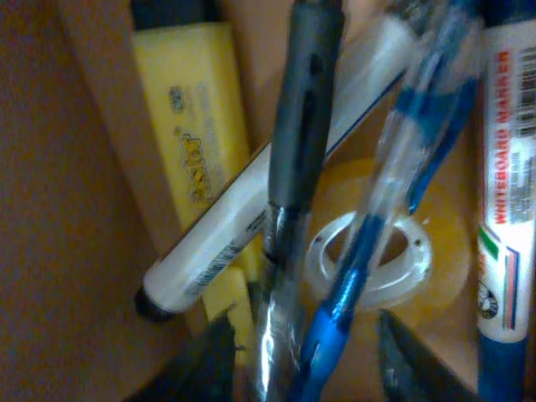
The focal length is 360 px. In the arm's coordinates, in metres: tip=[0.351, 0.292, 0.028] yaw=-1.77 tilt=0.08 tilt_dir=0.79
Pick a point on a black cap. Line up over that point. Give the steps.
Black cap: pixel (163, 17)
Spot straight below the gripper: (308, 321)
Gap right in the image ≈ -0.038 m
Gap up in the image ≈ 0.077 m
Image right, in the arm's axes = (cos(yaw), sin(yaw)) = (cos(-1.77), sin(-1.77)) = (-0.198, -0.980)
Image up, in the arm's axes = (-sin(yaw), cos(yaw)) = (0.980, -0.198)
Move = gap right * image right + gap up * image up = -0.038 * (-0.198, -0.980) + 0.077 * (0.980, -0.198) = (0.083, 0.022) m
Target = tip + move = (0.351, 0.292) + (0.083, 0.022) = (0.434, 0.314) m
Distance to move = sqrt(0.083^2 + 0.022^2) = 0.086 m
Lined up before moving (within 0.02 m)? 0.086 >= 0.02, so no
